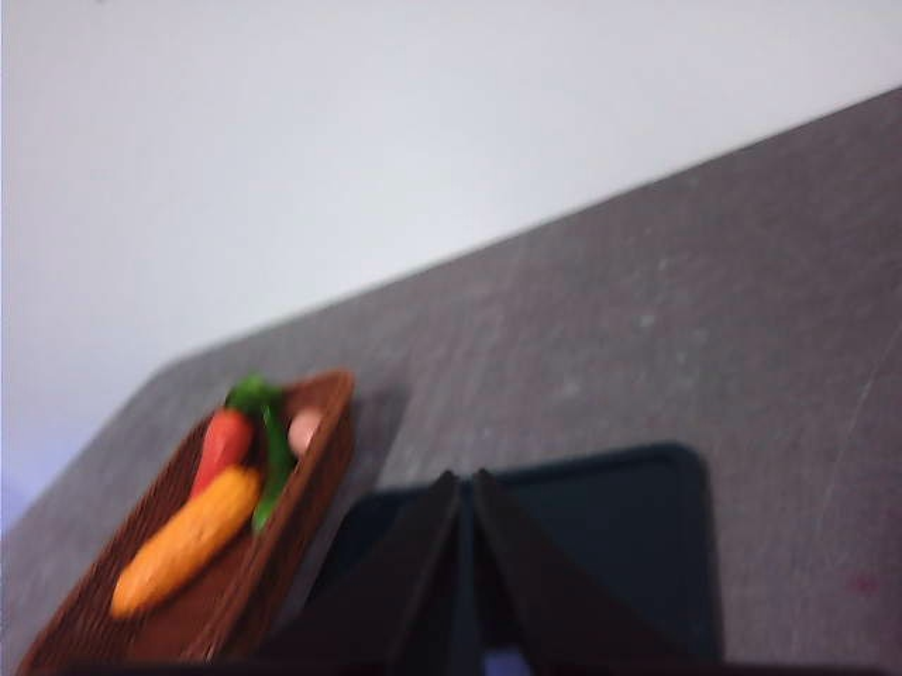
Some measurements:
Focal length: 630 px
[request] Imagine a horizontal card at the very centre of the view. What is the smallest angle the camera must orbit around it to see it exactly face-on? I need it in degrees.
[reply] ~63°
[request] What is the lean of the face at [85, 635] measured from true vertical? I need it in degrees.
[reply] ~25°
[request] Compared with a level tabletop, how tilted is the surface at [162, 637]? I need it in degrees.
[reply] ~2°
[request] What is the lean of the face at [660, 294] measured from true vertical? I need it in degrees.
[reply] ~90°
